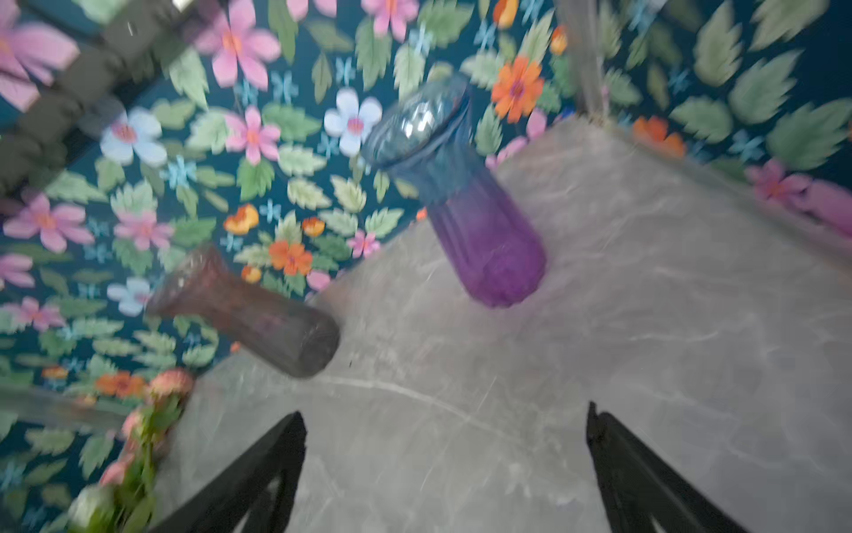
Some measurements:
**Question:** Exercise: find the lateral displacement from the fingertips to the purple vase at column 498, row 243.
**Answer:** 5.4 cm right

**Question:** The purple vase at column 498, row 243 — how far ahead of the fingertips along the approach axis?
**Answer:** 19.8 cm

